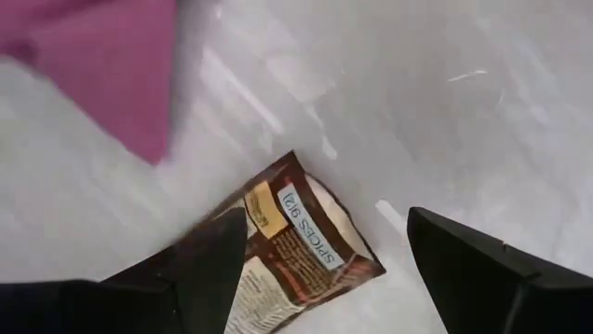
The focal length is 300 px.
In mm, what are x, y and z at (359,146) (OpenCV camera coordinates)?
(31, -10, 146)

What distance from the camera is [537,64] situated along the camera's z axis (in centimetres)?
12.4

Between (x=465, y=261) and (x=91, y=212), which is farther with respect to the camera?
(x=91, y=212)

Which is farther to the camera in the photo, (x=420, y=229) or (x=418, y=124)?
(x=418, y=124)

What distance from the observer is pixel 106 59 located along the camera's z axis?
0.135 metres

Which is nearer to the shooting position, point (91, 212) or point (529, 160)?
point (529, 160)

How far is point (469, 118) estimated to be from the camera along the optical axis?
13.4cm

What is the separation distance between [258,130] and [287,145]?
17 mm

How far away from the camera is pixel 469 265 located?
72 millimetres

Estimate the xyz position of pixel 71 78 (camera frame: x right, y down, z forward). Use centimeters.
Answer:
(-10.1, -3.9, 13.6)

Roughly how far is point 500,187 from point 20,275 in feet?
0.993

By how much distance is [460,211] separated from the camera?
142 millimetres

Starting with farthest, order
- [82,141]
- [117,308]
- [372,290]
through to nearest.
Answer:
[82,141] → [372,290] → [117,308]

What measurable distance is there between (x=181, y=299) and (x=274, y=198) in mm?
86

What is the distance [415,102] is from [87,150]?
0.185 m

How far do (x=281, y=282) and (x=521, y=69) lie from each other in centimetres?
14.6

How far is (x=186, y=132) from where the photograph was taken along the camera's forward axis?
164mm

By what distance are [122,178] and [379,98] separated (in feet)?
0.496

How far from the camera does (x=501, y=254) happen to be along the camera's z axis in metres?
0.069

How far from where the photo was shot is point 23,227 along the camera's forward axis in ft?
0.666

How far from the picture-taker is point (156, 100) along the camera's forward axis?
5.78 inches

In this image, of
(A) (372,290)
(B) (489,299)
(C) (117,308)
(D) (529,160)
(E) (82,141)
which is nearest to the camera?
(C) (117,308)

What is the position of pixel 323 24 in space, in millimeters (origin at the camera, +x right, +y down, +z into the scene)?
(13, -66, 140)
